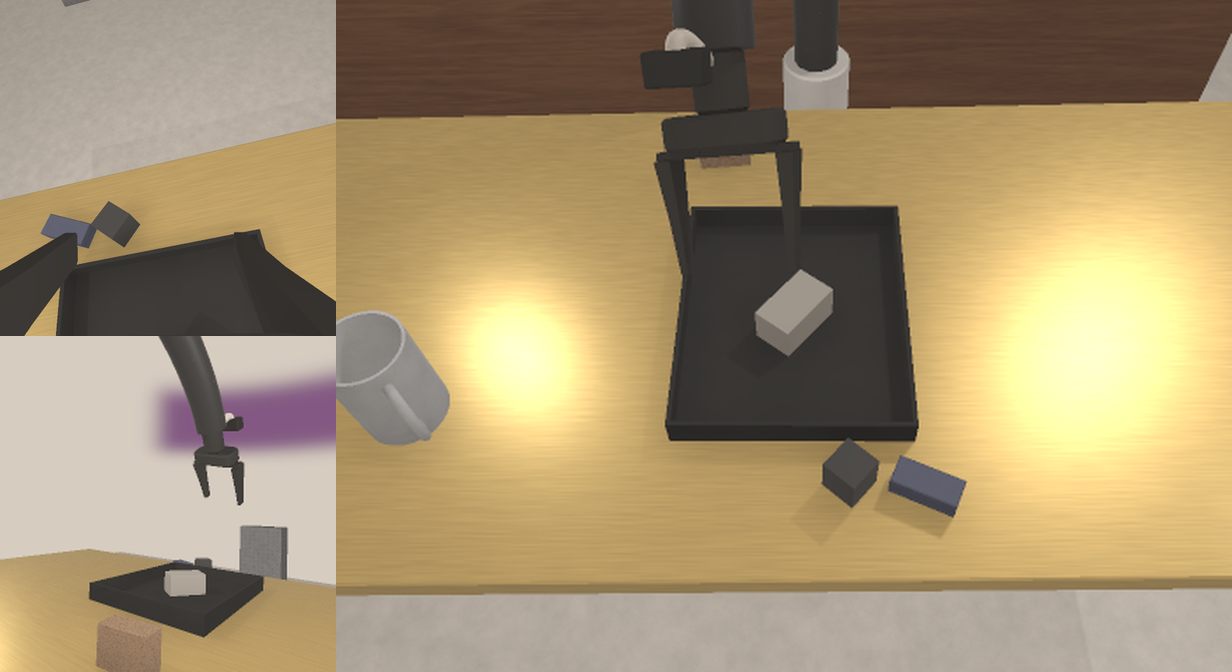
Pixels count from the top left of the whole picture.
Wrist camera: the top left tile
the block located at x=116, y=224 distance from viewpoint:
0.32 meters
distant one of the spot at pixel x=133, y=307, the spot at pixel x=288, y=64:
the spot at pixel x=288, y=64
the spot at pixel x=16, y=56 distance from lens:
2.30 meters
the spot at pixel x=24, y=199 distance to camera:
0.42 meters
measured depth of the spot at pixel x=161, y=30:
2.08 meters
